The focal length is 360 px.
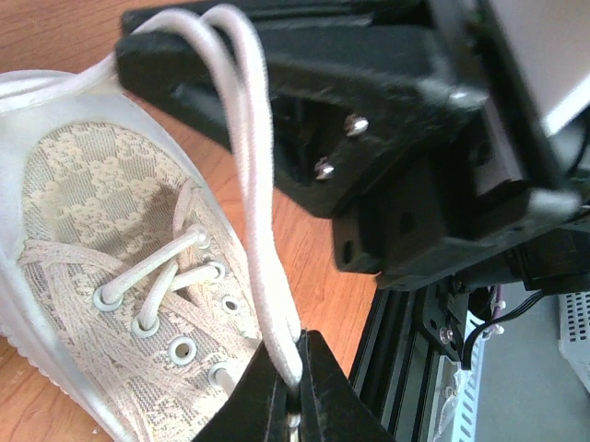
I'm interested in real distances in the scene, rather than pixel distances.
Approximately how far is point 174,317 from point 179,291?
0.049ft

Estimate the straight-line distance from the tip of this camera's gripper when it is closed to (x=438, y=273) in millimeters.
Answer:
48

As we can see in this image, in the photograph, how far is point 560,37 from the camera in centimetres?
8.2

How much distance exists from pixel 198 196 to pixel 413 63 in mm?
108

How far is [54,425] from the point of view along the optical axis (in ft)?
0.462

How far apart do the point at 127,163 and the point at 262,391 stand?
0.116 meters

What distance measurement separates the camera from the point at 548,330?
1.740 feet

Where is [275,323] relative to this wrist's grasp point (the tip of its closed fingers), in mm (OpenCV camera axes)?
(-4, -13, -19)

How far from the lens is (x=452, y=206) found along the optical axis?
90 mm

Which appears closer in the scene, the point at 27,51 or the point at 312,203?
the point at 312,203

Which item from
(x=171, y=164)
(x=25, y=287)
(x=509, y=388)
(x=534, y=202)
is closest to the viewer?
(x=534, y=202)

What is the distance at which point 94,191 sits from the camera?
13.9 cm

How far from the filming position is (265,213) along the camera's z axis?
0.259ft

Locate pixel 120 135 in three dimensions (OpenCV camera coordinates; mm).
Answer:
(-67, -34, 140)

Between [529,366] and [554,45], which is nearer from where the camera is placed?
[554,45]

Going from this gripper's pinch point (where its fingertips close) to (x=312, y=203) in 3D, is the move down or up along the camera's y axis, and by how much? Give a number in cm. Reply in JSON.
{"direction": "up", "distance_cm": 4.1}

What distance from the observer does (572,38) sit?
0.261ft

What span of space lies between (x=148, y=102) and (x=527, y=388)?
0.516m

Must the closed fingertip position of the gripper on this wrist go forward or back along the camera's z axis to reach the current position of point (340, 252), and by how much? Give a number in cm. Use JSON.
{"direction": "forward", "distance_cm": 2.6}

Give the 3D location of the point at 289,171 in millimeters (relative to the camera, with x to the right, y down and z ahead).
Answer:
(-1, -16, 116)

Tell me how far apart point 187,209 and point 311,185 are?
0.063 m

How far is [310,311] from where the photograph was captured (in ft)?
0.798

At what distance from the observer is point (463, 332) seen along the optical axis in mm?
352

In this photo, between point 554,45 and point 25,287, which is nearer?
point 554,45

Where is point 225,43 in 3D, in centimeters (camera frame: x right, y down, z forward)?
(-1.5, -4.1, 8.2)

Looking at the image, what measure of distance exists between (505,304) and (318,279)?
0.295 meters

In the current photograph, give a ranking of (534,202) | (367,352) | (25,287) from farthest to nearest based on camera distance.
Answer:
(367,352)
(25,287)
(534,202)
